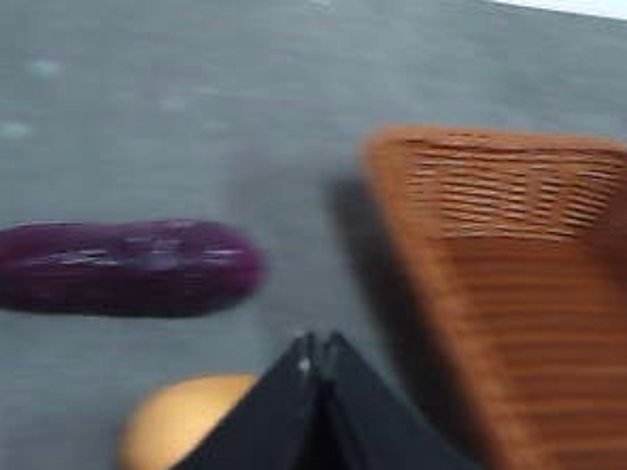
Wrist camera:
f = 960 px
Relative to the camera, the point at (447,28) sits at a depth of 80.0 cm.
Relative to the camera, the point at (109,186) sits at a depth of 51.7 cm.
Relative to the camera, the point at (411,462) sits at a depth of 9.5 cm.
